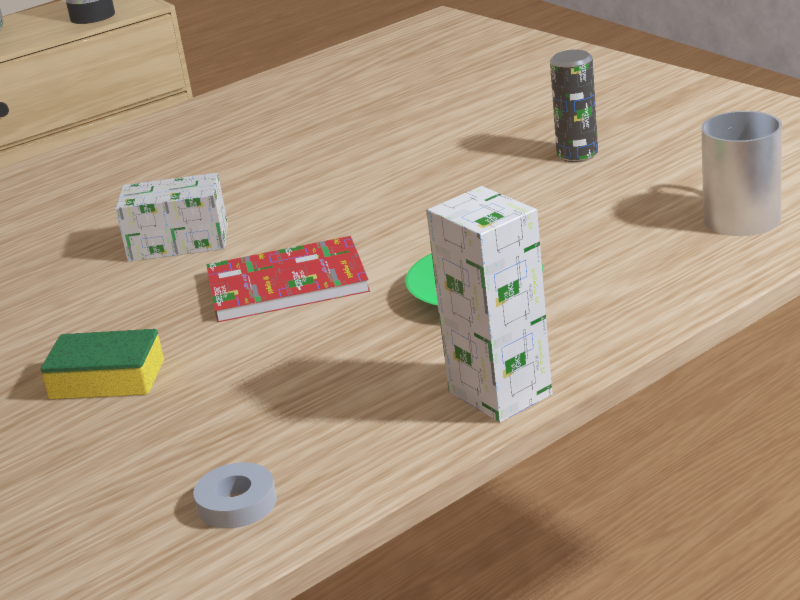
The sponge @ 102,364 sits 144cm from the camera.
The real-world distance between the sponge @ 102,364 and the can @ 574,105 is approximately 69cm.
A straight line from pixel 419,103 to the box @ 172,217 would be 51cm long.
